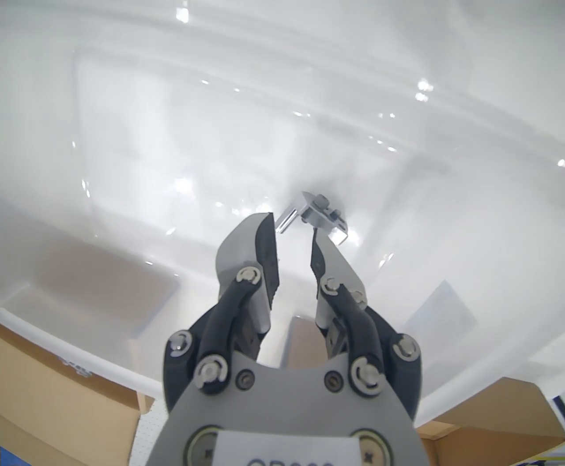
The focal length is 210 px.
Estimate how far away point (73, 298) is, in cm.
15.8
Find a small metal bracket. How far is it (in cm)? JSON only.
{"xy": [319, 216], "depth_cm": 13.1}
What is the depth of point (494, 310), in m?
0.17
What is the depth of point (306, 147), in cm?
13.2
